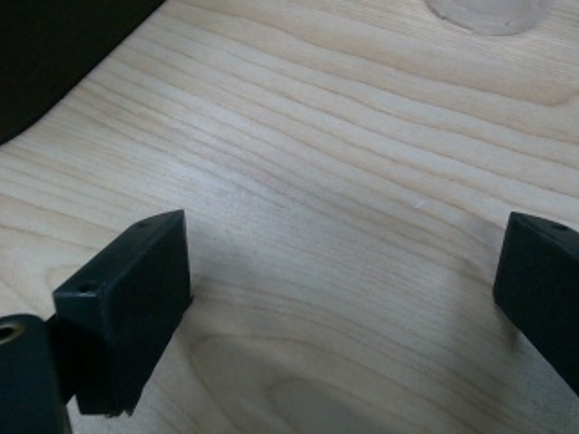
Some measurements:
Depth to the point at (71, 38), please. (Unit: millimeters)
Looks like 129mm.

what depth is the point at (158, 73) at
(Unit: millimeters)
Around 140mm.

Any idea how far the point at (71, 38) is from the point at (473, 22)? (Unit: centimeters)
14.3cm

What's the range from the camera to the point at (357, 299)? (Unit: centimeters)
About 9.9cm.

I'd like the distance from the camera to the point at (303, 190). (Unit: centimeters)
Looks like 11.5cm.

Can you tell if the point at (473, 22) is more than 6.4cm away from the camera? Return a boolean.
True

